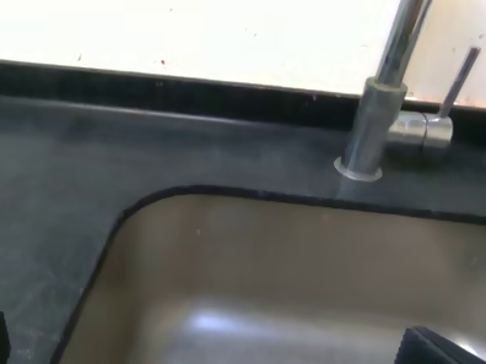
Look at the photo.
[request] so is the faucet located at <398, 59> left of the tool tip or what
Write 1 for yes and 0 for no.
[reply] 0
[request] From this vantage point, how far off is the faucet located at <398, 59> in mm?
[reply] 342 mm
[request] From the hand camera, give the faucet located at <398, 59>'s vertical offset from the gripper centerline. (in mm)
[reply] 19 mm up
